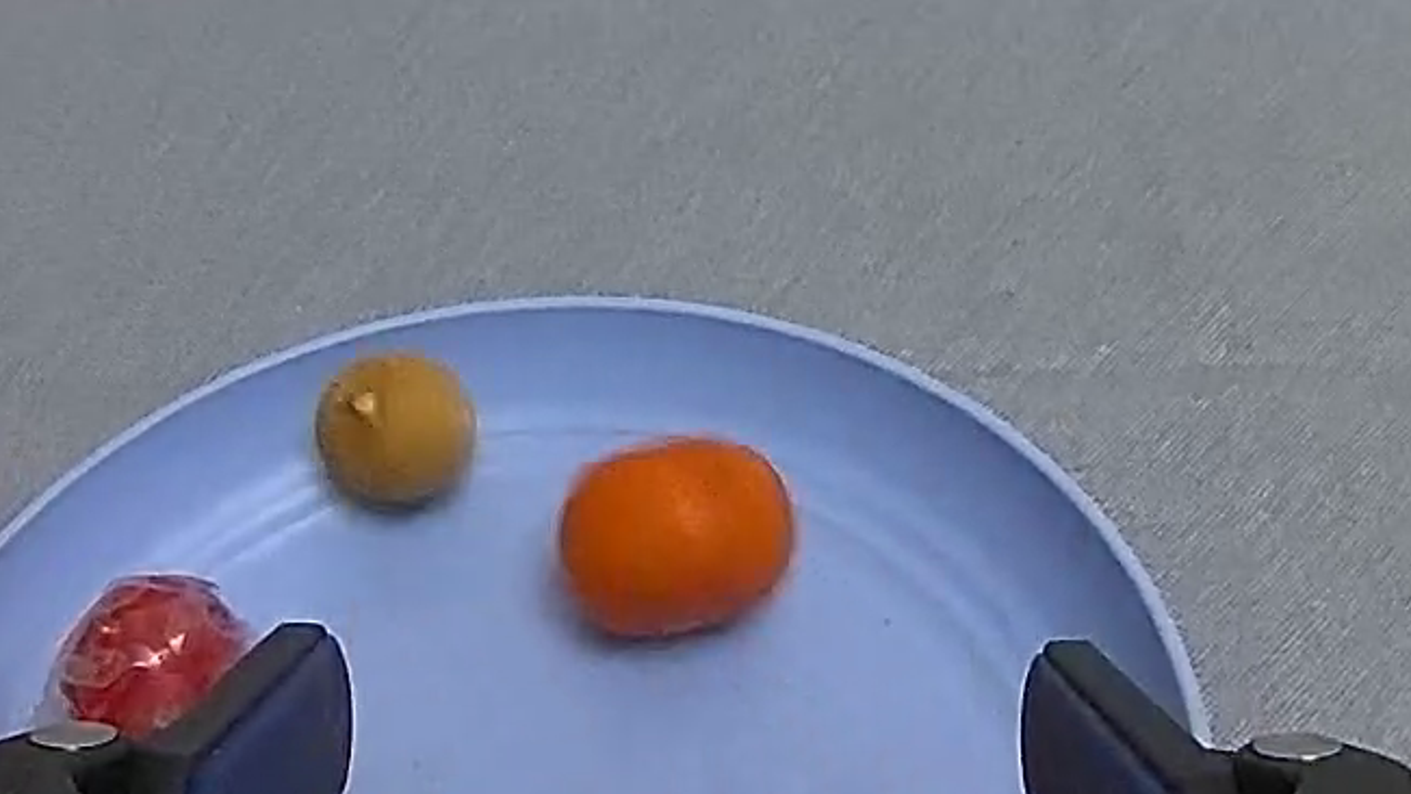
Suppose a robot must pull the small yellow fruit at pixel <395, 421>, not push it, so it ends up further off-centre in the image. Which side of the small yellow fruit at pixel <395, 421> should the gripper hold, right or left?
left
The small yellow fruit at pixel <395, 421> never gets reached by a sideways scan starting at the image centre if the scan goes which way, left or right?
right
